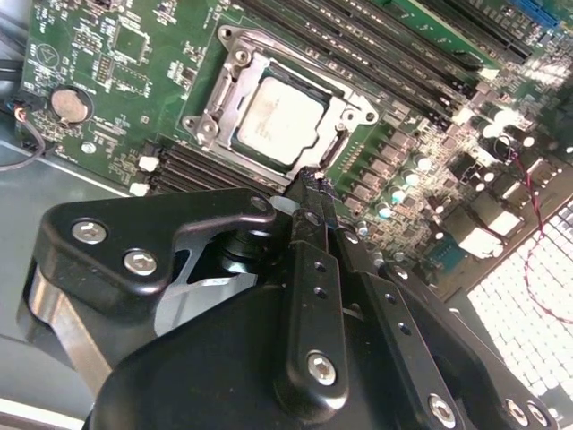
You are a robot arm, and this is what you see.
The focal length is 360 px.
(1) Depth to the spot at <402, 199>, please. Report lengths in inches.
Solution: Maybe 9.5 in.
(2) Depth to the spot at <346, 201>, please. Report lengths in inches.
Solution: Maybe 9.3 in.
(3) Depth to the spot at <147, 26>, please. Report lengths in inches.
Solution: Maybe 7.4 in.
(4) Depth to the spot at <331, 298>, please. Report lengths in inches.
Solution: Maybe 3.2 in.
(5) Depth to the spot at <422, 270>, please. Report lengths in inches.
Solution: Maybe 10.4 in.
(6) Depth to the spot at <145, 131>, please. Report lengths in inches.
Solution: Maybe 8.7 in.
